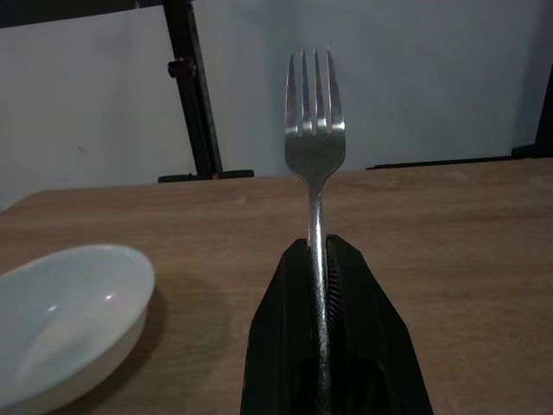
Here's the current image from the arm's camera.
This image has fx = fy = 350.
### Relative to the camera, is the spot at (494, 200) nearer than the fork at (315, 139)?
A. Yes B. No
B. No

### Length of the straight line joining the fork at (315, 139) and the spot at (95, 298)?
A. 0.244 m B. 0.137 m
A. 0.244 m

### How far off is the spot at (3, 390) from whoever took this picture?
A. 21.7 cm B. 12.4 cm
A. 21.7 cm

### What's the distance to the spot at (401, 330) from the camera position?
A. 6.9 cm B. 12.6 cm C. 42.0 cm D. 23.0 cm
A. 6.9 cm

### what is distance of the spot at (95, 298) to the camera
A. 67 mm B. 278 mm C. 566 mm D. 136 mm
B. 278 mm

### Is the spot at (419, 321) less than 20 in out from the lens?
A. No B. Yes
B. Yes

